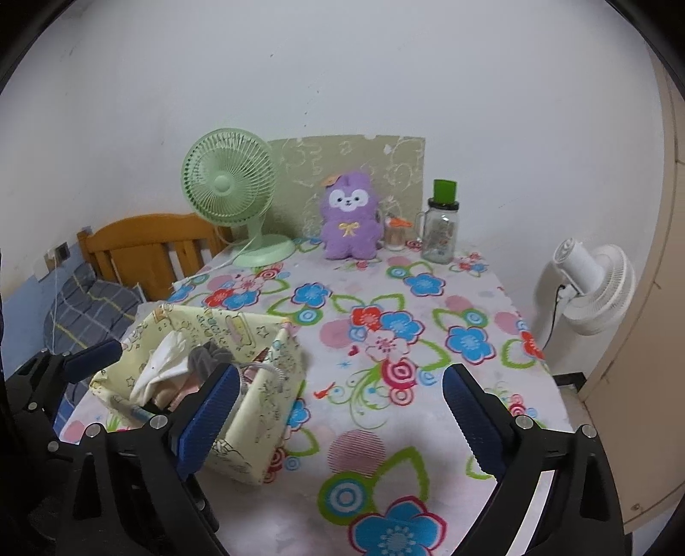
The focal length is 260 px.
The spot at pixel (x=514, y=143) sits 500 millimeters from the camera.
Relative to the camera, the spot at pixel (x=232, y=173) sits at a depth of 442 millimeters.
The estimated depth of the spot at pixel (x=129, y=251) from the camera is 800 millimeters.
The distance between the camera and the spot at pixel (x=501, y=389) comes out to 275 millimeters.
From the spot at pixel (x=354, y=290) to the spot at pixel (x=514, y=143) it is 583 millimeters.
